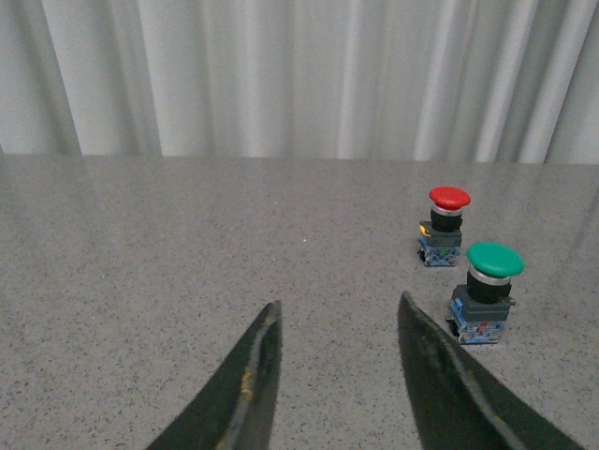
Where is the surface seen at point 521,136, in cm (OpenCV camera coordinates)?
(40.3, -17.0, 67.0)

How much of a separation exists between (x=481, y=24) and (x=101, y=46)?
61.9cm

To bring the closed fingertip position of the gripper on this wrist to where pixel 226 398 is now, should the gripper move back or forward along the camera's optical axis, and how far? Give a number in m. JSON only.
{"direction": "back", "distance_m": 0.037}

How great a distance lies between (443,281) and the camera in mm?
361

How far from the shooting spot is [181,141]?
26.59 inches

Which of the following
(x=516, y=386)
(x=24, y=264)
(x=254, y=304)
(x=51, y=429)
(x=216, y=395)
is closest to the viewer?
(x=216, y=395)

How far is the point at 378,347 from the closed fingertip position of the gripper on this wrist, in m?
0.205

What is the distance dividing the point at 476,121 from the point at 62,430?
70.8 cm

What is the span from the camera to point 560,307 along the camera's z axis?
330 millimetres

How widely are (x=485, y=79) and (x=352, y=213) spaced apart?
365 mm

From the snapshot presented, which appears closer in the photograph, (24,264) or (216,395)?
(216,395)

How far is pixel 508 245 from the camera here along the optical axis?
423mm

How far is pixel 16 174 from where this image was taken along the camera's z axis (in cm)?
60.7

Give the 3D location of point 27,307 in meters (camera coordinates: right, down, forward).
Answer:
(-0.238, 0.067, 0.324)

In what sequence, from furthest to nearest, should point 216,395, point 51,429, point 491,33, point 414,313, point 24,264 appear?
1. point 491,33
2. point 24,264
3. point 51,429
4. point 414,313
5. point 216,395

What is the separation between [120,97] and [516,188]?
682 mm

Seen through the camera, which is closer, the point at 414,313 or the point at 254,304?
the point at 414,313

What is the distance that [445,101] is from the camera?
2.086 ft

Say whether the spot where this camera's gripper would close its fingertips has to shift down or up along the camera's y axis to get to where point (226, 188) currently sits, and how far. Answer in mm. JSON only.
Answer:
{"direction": "up", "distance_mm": 81}

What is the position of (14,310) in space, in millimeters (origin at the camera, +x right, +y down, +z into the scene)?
(-247, 69, 321)

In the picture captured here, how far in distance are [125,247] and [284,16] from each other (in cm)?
43.3

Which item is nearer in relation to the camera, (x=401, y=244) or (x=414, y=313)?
(x=414, y=313)

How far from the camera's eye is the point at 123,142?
2.281 ft

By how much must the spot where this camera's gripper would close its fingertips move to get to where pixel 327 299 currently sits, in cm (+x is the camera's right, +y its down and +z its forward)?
(1.5, 4.4, 23.5)

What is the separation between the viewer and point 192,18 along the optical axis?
59.4 cm

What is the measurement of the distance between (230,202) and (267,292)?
0.670 feet

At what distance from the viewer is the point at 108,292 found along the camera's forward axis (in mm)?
343
